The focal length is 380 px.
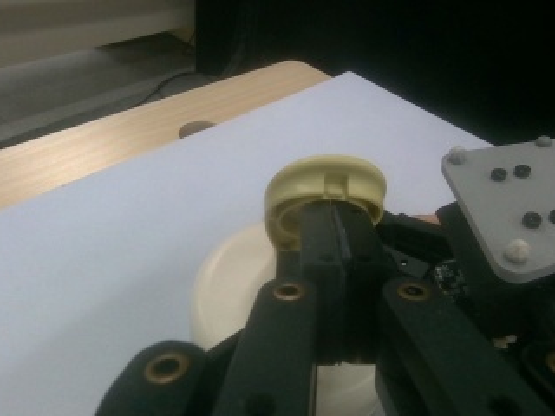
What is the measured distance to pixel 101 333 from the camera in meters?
0.227

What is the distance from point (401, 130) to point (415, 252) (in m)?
0.299

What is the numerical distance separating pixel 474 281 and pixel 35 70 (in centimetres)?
189.3

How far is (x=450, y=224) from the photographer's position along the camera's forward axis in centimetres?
12.6

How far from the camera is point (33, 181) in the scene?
13.19 inches

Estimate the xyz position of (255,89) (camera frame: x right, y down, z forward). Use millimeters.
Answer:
(-28, -157, 500)

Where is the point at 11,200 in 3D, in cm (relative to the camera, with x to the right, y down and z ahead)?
(-21.9, -0.6, 31.8)

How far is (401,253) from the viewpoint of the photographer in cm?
17.3

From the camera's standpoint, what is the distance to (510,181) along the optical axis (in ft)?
0.364

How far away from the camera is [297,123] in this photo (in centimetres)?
41.7

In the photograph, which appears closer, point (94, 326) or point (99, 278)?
point (94, 326)

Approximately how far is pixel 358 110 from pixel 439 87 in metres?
0.311

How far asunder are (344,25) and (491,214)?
809 millimetres

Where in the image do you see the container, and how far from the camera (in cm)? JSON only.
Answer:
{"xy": [224, 286], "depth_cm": 12.7}

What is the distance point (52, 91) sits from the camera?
1.491 m

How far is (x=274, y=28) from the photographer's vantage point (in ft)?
3.615

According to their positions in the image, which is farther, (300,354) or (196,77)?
(196,77)

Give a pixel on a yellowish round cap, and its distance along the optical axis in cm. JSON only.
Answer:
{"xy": [325, 181], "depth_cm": 10.9}
